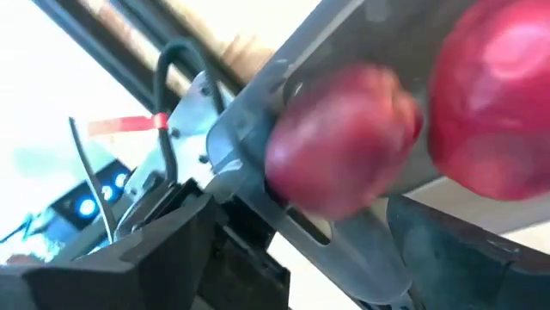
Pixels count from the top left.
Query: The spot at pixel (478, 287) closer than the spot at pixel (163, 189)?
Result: Yep
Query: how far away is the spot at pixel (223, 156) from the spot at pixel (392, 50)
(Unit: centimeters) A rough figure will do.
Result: 11 cm
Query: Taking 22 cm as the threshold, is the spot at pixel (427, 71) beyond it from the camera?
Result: Nope
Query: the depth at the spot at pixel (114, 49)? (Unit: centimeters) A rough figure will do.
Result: 21 cm
